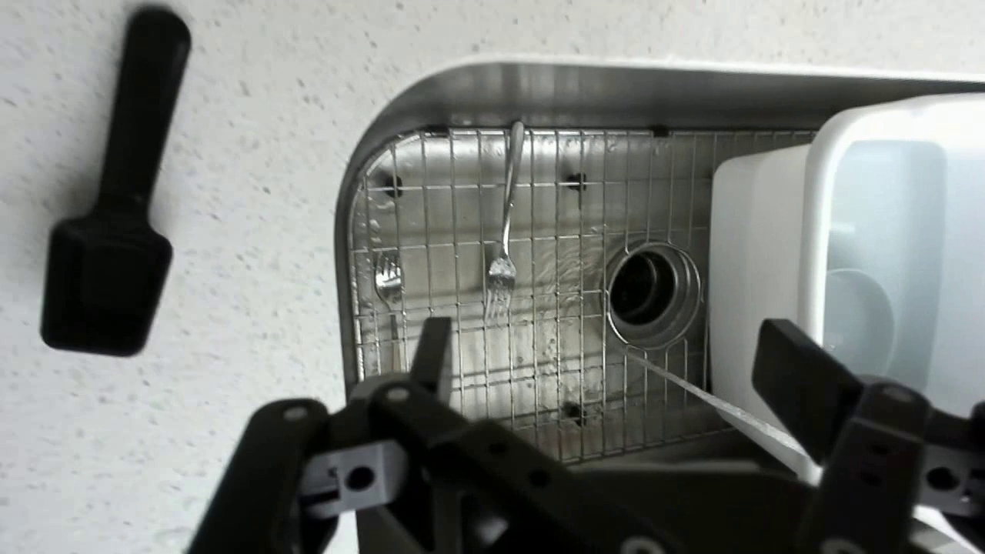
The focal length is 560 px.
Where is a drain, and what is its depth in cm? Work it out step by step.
Position in the image: (655, 283)
Edges: (650, 243), (656, 347)
Apparent size = √((656 − 650)² + (347 − 243)²) = 104 px
True size ≈ 12.2 cm
Distance from the camera = focal length × true size / apparent size = 560 × 12.2 / 104 = 65.7 cm
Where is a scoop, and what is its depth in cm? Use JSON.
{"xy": [108, 251], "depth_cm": 23.6}
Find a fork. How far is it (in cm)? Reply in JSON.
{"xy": [501, 275], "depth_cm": 54.9}
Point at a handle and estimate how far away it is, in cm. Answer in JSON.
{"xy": [158, 37], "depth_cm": 24.3}
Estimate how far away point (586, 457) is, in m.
0.628
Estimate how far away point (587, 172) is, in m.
0.573
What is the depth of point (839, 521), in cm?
7.4
